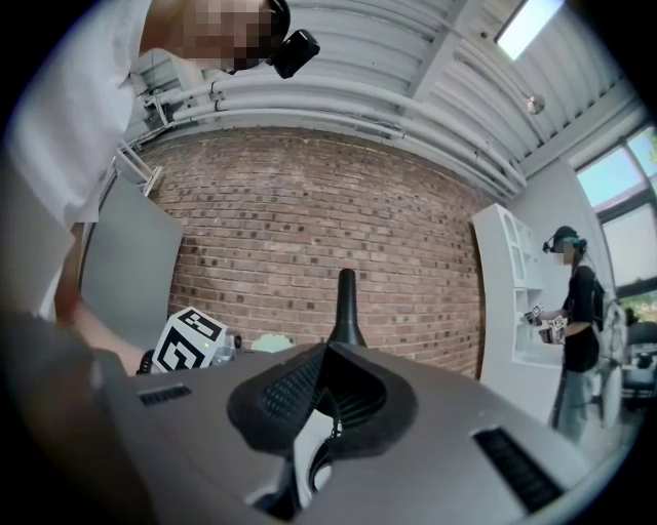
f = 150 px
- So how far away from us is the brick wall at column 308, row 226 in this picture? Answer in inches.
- Approx. 33.8 in.
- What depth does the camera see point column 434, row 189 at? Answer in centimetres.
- Approx. 112.1 cm.
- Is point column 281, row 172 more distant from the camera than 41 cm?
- Yep.
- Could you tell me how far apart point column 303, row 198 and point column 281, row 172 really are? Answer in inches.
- Approx. 10.2 in.
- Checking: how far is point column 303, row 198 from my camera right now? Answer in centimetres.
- Approx. 89.6 cm.
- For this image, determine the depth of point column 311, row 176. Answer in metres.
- Approx. 0.943 m.
